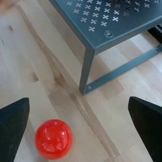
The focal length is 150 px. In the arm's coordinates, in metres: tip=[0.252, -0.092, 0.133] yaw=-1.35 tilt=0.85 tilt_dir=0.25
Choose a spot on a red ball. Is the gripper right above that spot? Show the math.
Red ball: pixel (54, 139)
Where the gripper would land: (78, 133)
Error right in the picture ≈ -0.033 m
Error up in the picture ≈ -0.013 m
Picture right, in the arm's axes = (cos(yaw), sin(yaw)) = (cos(-1.35), sin(-1.35)) = (0.219, -0.976)
Picture up, in the arm's axes = (-sin(yaw), cos(yaw)) = (0.976, 0.219)
Move = error right · picture right + error up · picture up = -0.033 · (0.219, -0.976) + (-0.013) · (0.976, 0.219) = (-0.020, 0.029) m
Goal = tip + move = (0.252, -0.092) + (-0.020, 0.029) = (0.232, -0.063) m
Length of the move = √((-0.020)² + 0.029²) = 0.035 m
Lined up (within 0.02 m)? 0.035 ≥ 0.02, so no
